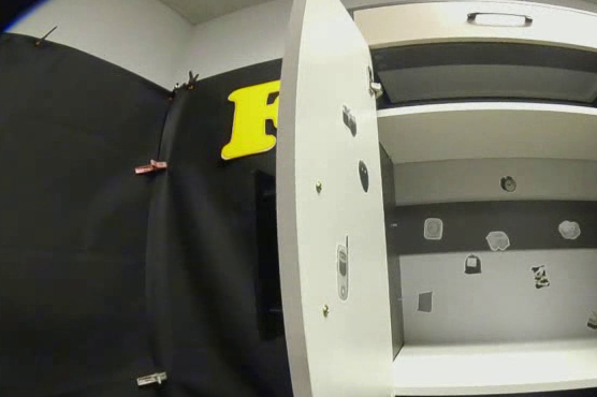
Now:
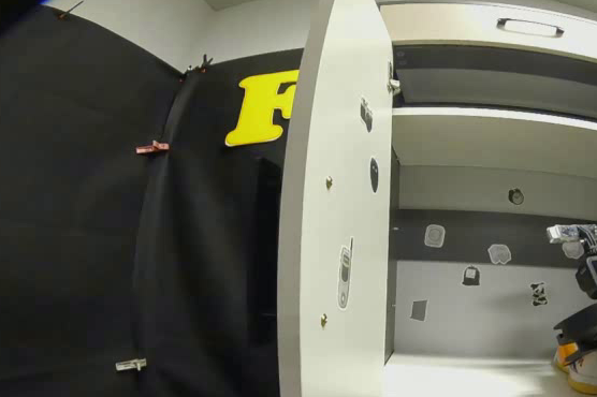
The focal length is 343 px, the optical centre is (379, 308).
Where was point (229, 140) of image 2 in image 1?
[225, 153]
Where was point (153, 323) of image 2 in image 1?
[169, 337]
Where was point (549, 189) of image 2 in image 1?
[539, 174]
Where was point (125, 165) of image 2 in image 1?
[126, 186]
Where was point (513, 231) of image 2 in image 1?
[509, 217]
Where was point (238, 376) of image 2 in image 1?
[258, 381]
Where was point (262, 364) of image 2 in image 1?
[279, 367]
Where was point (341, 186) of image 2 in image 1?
[332, 189]
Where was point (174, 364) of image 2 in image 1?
[193, 375]
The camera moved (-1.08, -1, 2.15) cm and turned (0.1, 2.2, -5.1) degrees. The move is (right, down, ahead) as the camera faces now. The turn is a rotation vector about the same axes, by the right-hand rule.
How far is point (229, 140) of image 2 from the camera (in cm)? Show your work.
In image 1: (225, 153)
Lens distortion: too large to triangulate
Depth ≈ 82.4 cm
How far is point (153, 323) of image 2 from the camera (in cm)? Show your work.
In image 1: (169, 337)
Lens distortion: too large to triangulate
Depth ≈ 83.5 cm
